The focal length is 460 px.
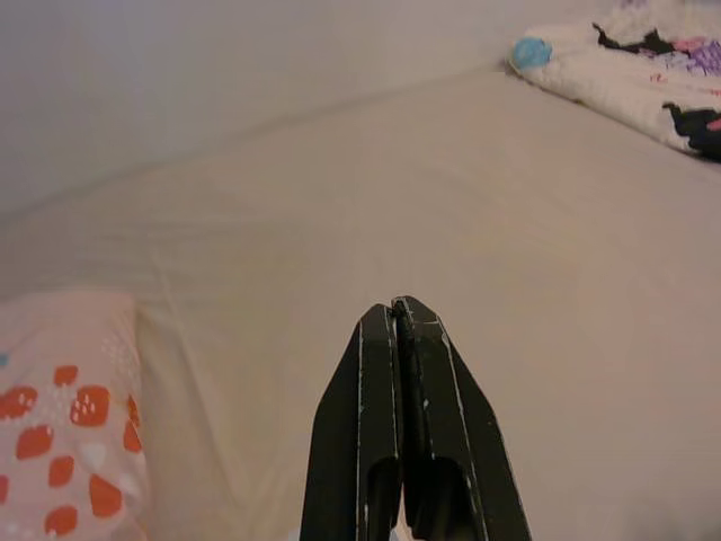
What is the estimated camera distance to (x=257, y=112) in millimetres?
876

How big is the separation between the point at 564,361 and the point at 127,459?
440 millimetres

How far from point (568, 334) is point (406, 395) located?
1.603ft

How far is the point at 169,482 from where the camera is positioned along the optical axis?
0.456 metres

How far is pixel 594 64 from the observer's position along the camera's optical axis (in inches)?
36.91

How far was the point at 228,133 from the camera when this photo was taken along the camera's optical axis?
0.878 m

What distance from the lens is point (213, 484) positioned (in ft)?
1.483

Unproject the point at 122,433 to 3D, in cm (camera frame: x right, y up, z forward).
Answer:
(-22.7, -15.3, 43.7)

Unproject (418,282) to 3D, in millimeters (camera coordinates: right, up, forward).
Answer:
(69, -15, 589)

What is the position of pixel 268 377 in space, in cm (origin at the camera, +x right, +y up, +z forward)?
(-10.7, -12.0, 52.3)

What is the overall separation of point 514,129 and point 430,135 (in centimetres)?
15.5

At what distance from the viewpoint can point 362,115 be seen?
0.908m

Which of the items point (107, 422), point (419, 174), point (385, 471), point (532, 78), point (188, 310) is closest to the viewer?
point (385, 471)

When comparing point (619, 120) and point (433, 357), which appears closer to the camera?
point (433, 357)

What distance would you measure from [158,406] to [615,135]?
2.758 ft

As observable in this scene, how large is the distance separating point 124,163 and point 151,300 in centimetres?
34.0

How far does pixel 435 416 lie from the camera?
7.0 centimetres

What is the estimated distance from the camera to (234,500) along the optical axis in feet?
1.435

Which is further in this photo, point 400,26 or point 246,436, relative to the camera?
point 400,26

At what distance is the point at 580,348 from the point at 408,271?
22.1 cm

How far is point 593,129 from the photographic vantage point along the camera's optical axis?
0.845 meters

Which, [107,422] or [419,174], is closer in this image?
[107,422]

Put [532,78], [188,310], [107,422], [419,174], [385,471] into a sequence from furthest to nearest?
[532,78]
[419,174]
[188,310]
[107,422]
[385,471]
